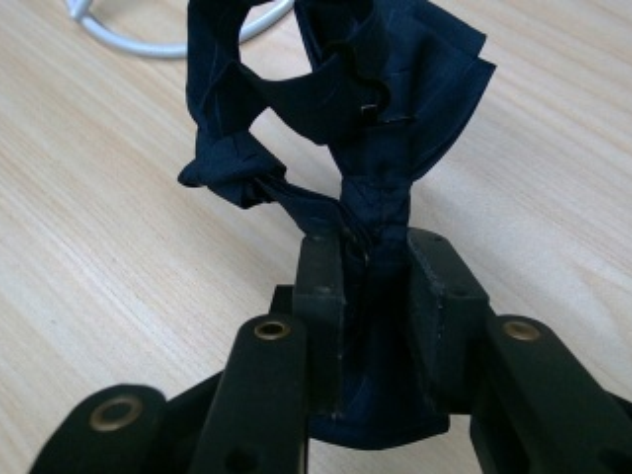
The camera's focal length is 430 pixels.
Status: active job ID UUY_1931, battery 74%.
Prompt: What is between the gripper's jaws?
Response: It is a dark navy piece of fabric that looks like a bow tie with a strap.

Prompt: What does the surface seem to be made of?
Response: Light wood or wood-look laminate

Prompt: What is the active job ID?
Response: UUY_1931

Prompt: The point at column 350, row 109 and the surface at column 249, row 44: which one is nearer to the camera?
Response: point at column 350, row 109

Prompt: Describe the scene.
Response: A black two-fingered gripper is closed around a dark navy cloth item with a bow shape and a looped strap. Beneath it is a pale wood-grain surface, and part of a white curved object shows at the top left.

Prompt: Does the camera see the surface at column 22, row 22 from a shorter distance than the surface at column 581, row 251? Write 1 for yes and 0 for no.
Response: 0

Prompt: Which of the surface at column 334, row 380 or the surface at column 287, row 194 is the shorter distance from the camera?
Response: surface at column 334, row 380

